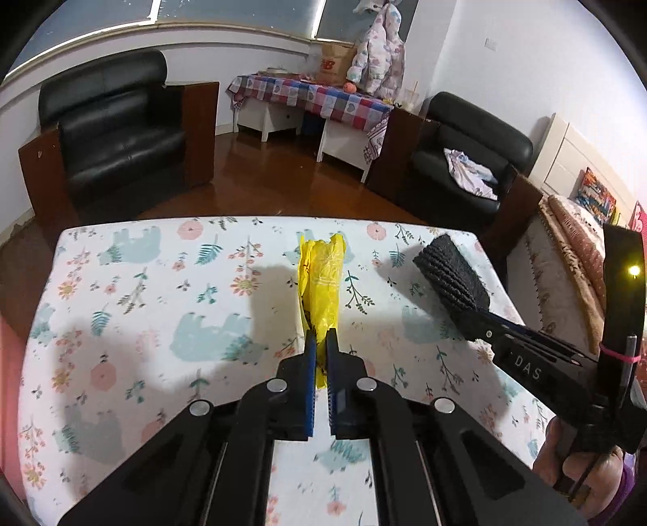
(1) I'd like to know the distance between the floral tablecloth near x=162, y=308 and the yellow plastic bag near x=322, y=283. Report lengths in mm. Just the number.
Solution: 121
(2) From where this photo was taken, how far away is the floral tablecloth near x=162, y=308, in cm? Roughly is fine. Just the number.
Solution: 16
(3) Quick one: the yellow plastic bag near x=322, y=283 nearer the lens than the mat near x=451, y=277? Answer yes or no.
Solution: Yes.
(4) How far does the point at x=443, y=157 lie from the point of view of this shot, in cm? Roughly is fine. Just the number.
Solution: 118
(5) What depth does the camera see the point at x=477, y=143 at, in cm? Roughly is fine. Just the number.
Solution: 125
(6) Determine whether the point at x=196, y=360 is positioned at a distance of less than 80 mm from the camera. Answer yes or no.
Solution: No.
